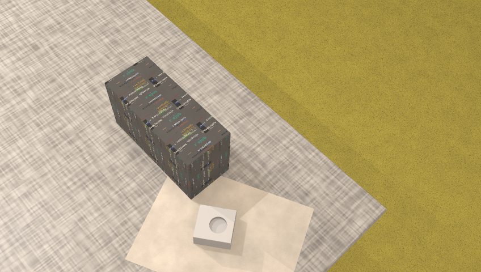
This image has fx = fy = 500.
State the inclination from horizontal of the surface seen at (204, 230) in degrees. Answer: 0
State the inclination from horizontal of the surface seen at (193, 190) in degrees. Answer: 90
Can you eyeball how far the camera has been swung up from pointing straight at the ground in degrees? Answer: 32
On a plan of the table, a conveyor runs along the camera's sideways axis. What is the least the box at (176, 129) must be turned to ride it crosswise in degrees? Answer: 47
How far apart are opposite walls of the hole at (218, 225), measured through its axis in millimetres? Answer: 29
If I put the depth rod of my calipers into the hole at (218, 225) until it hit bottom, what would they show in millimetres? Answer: 7
